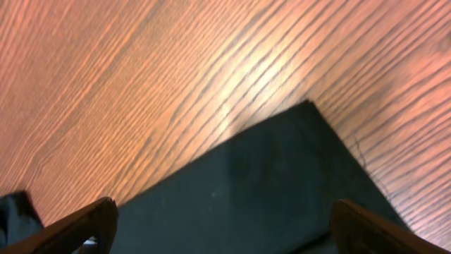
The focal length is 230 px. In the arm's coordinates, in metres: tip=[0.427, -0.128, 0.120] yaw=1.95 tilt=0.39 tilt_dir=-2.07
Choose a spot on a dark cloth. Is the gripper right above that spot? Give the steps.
Dark cloth: at (243, 203)
Going straight down, the gripper lands at: (258, 146)
Gap right in the image: about -0.013 m
Gap up in the image: about -0.059 m
Image right, in the arm's axes = (cos(yaw), sin(yaw)) = (cos(1.95), sin(1.95)) = (-0.370, 0.929)
Image up, in the arm's axes = (-sin(yaw), cos(yaw)) = (-0.929, -0.370)
Move = gap right * image right + gap up * image up = -0.013 * (-0.370, 0.929) + (-0.059) * (-0.929, -0.370) = (0.060, 0.010) m
Target = tip + move = (0.427, -0.128) + (0.060, 0.010) = (0.487, -0.118) m
Length of the move = sqrt(0.060^2 + 0.010^2) = 0.061 m
Lined up (within 0.02 m)? 0.061 >= 0.02, so no
